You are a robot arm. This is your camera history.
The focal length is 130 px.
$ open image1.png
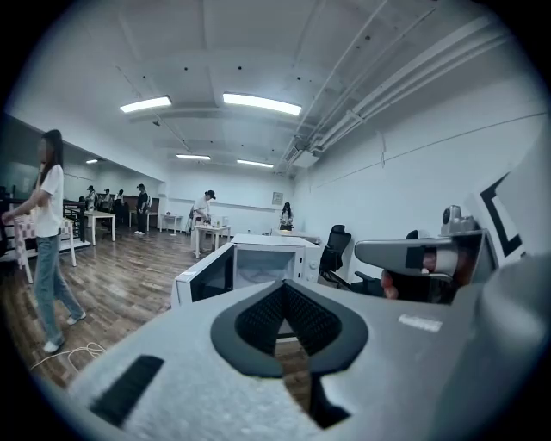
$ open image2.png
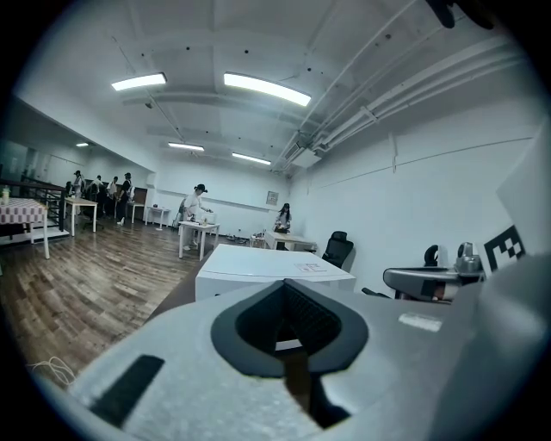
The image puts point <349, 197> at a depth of 2.2 m.
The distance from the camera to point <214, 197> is 4.6 m.
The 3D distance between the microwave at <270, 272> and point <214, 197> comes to 5.0 m.
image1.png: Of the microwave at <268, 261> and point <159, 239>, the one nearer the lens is the microwave at <268, 261>.
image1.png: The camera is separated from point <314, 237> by 3.0 m.
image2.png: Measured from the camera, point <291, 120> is 2.5 m away.
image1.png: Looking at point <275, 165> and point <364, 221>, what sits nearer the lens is point <364, 221>.
